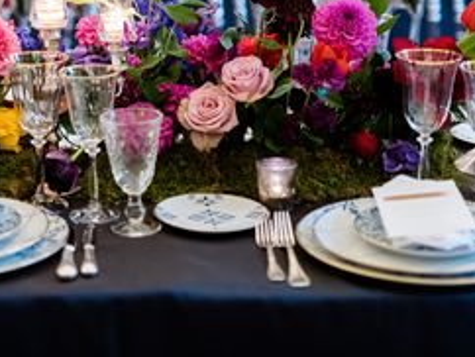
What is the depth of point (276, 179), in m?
1.948
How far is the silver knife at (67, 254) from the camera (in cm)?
173.0
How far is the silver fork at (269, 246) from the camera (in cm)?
178.2
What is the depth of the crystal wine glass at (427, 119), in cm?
187.2
